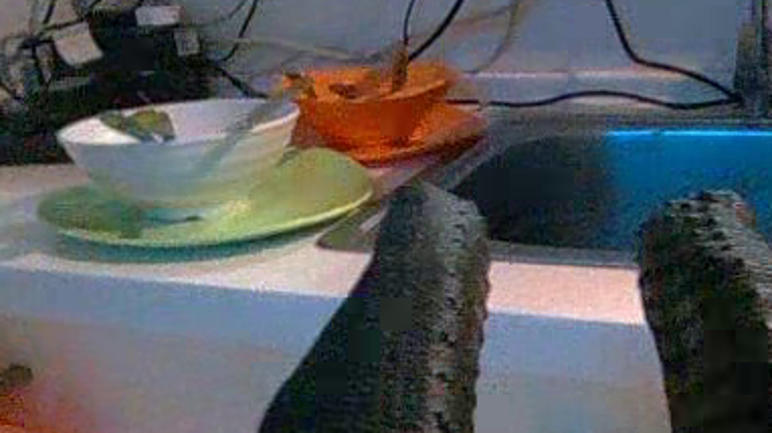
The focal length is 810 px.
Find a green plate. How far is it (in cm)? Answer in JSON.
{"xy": [314, 187], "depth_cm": 61.9}
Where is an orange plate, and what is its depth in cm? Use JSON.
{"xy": [449, 126], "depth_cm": 79.7}
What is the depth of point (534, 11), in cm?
90.7
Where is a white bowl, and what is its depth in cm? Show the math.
Location: (193, 177)
Endpoints: (82, 170), (283, 150)
Size in the image = √((283 - 82)² + (170 - 150)²) = 202 px
Physical size ≈ 12.9 cm
Depth = focal length × physical size / size in the image = 810 × 12.9 / 202 = 51.7 cm
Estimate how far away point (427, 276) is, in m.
0.08
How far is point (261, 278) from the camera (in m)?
0.47
